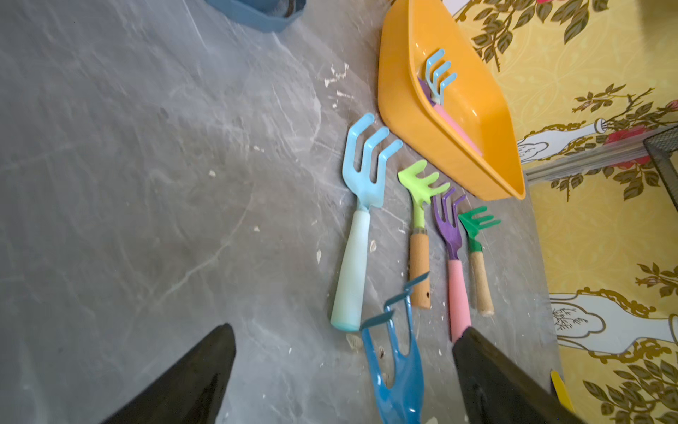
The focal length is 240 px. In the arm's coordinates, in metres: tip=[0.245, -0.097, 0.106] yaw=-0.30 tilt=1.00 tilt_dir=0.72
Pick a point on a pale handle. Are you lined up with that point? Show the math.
Pale handle: at (483, 299)
Spot straight below the gripper: (252, 319)
Gap right in the image ≈ 0.332 m
Gap up in the image ≈ 0.006 m
Image right, in the arm's axes = (cos(yaw), sin(yaw)) = (cos(-0.30), sin(-0.30)) = (0.955, -0.296)
Image up, in the arm's axes = (-sin(yaw), cos(yaw)) = (0.296, 0.955)
Move = gap right * image right + gap up * image up = 0.332 * (0.955, -0.296) + 0.006 * (0.296, 0.955) = (0.319, -0.093) m
Goal = tip + move = (0.245, -0.097) + (0.319, -0.093) = (0.564, -0.190) m
Length of the move = sqrt(0.319^2 + (-0.093)^2) = 0.332 m
Lined up (within 0.02 m)? 0.332 >= 0.02, so no
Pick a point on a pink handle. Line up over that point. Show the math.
Pink handle: at (460, 312)
Spot straight below the gripper: (252, 319)
Gap right in the image ≈ 0.265 m
Gap up in the image ≈ -0.008 m, ignoring height (the point only appears above the landing spot because of the viewpoint)
Image right, in the arm's axes = (cos(yaw), sin(yaw)) = (cos(-0.30), sin(-0.30)) = (0.955, -0.296)
Image up, in the arm's axes = (-sin(yaw), cos(yaw)) = (0.296, 0.955)
Move = gap right * image right + gap up * image up = 0.265 * (0.955, -0.296) + (-0.008) * (0.296, 0.955) = (0.251, -0.086) m
Goal = tip + move = (0.245, -0.097) + (0.251, -0.086) = (0.496, -0.183) m
Length of the move = sqrt(0.251^2 + (-0.086)^2) = 0.265 m
Lined up before the move (within 0.02 m)? 0.265 >= 0.02, so no
